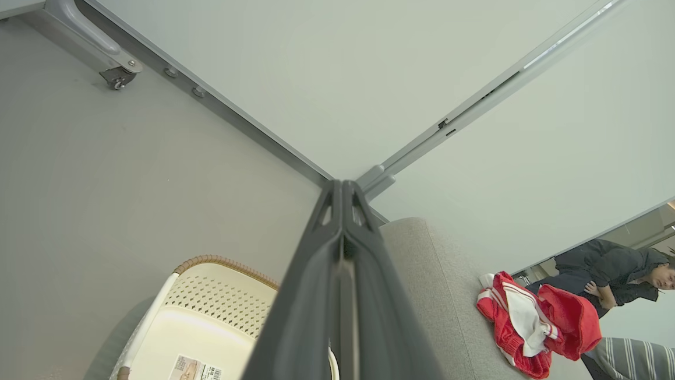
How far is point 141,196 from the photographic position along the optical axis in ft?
1.862

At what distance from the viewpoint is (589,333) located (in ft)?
1.585

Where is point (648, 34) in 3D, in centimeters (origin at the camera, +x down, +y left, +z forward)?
(-42.2, -85.1, 72.1)

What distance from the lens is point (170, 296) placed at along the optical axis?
0.460 meters

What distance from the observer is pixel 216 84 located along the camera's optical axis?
787mm

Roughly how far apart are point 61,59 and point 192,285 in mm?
589

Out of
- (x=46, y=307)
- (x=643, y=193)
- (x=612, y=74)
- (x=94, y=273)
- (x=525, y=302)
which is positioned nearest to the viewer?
(x=46, y=307)

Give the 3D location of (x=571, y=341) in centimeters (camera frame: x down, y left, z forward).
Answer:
(26.3, -40.5, 49.7)

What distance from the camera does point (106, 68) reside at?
60.7cm

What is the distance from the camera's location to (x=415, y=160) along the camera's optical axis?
38.64 inches

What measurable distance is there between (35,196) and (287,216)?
1.779ft

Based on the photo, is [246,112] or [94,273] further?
[246,112]

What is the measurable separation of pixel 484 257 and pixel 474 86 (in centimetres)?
87.3

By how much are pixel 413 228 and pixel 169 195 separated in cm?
56.6

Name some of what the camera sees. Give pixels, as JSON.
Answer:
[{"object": "person", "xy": [624, 266]}, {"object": "striped cushion", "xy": [652, 363]}]

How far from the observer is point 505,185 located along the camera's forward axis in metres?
1.068

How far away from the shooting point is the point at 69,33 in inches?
24.44

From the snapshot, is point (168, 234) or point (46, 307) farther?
point (168, 234)
